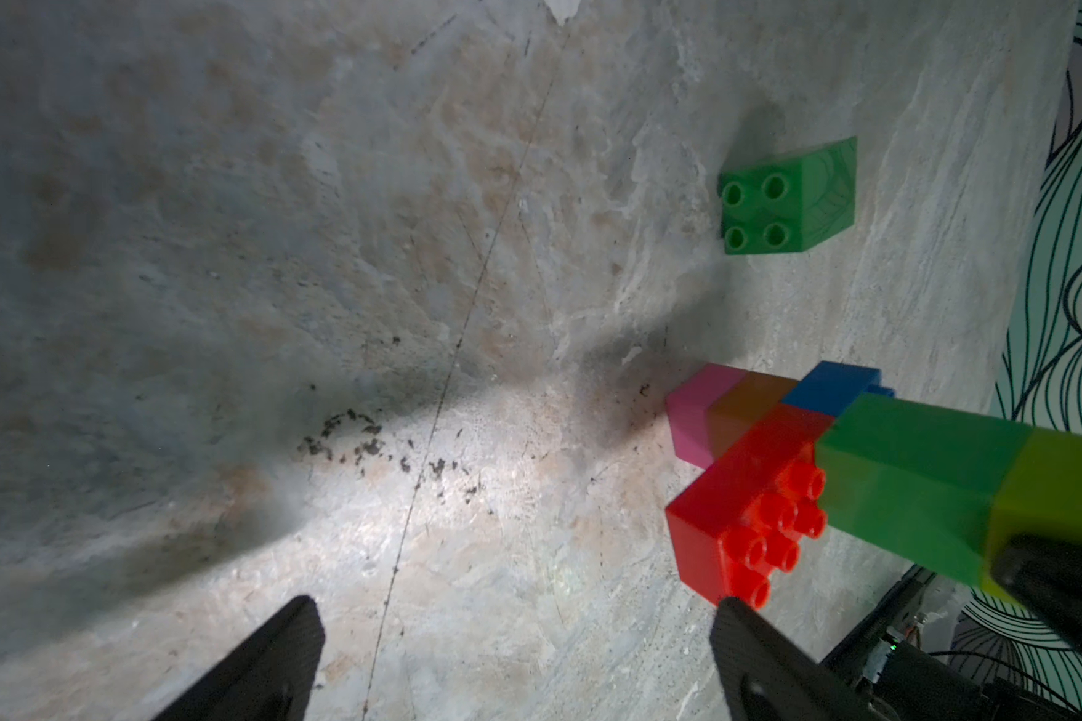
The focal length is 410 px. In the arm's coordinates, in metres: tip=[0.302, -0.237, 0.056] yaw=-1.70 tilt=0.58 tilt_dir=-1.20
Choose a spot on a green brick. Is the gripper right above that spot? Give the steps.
Green brick: at (788, 199)
Going straight down, the gripper lands at: (442, 511)
Error right in the picture ≈ 0.128 m
Error up in the picture ≈ 0.096 m
Picture right, in the arm's axes = (cos(yaw), sin(yaw)) = (cos(-1.70), sin(-1.70)) = (-0.129, -0.992)
Picture up, in the arm's axes = (-sin(yaw), cos(yaw)) = (0.992, -0.129)
Move = error right · picture right + error up · picture up = 0.128 · (-0.129, -0.992) + 0.096 · (0.992, -0.129) = (0.079, -0.139) m
Goal = tip + move = (0.302, -0.237) + (0.079, -0.139) = (0.381, -0.376) m
Distance to move = √(0.079² + (-0.139)²) = 0.160 m
Lined up (within 0.02 m)? 0.160 ≥ 0.02, so no
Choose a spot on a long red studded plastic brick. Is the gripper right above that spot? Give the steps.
Long red studded plastic brick: at (742, 514)
Going straight down, the gripper lands at: (442, 511)
Error right in the picture ≈ 0.069 m
Error up in the picture ≈ 0.008 m
Picture right, in the arm's axes = (cos(yaw), sin(yaw)) = (cos(-1.70), sin(-1.70)) = (-0.129, -0.992)
Picture up, in the arm's axes = (-sin(yaw), cos(yaw)) = (0.992, -0.129)
Move = error right · picture right + error up · picture up = 0.069 · (-0.129, -0.992) + 0.008 · (0.992, -0.129) = (-0.001, -0.069) m
Goal = tip + move = (0.302, -0.237) + (-0.001, -0.069) = (0.301, -0.306) m
Distance to move = √((-0.001)² + (-0.069)²) = 0.069 m
Lined up (within 0.02 m)? 0.069 ≥ 0.02, so no
